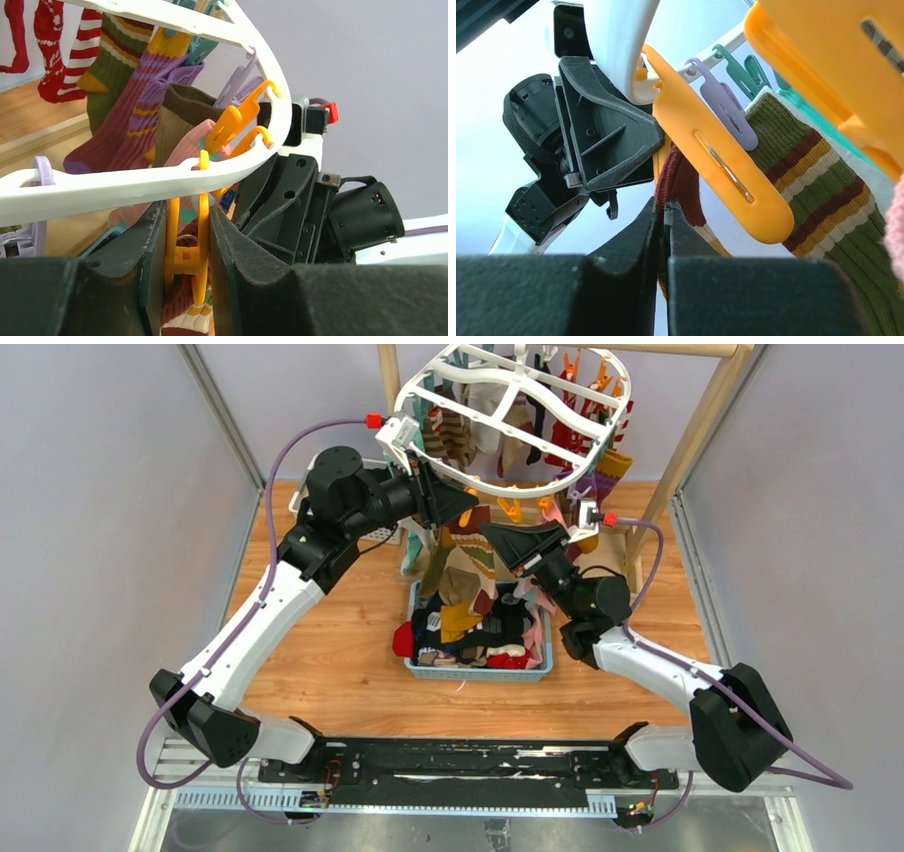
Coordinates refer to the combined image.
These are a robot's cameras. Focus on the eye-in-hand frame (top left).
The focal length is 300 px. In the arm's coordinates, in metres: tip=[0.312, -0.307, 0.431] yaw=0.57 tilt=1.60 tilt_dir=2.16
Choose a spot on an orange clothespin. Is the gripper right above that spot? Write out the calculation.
Orange clothespin: at (188, 260)
Where the gripper would land: (187, 208)
Offset right in the image ≈ 0.000 m
Offset up in the image ≈ -0.030 m
Image right, in the arm's axes = (cos(yaw), sin(yaw)) = (cos(0.57), sin(0.57)) = (0.842, 0.540)
Image up, in the arm's axes = (-sin(yaw), cos(yaw)) = (-0.540, 0.842)
Move = offset right · image right + offset up · image up = 0.000 · (0.842, 0.540) + (-0.030) · (-0.540, 0.842) = (0.016, -0.025) m
New position = tip + move = (0.312, -0.307) + (0.016, -0.025) = (0.328, -0.332) m
Length of the move = √(0.016² + (-0.025)²) = 0.030 m
Lined up (within 0.02 m)? 0.030 ≥ 0.02, so no
